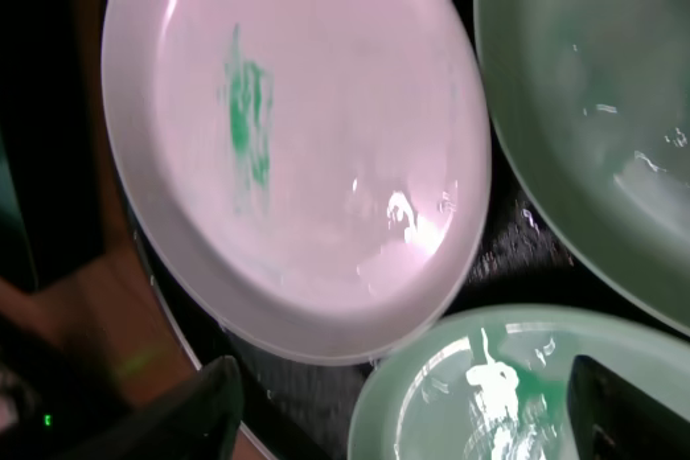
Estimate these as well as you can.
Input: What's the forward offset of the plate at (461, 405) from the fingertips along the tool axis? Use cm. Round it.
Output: Estimated 6 centimeters.
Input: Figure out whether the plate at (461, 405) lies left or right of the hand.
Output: The answer is right.
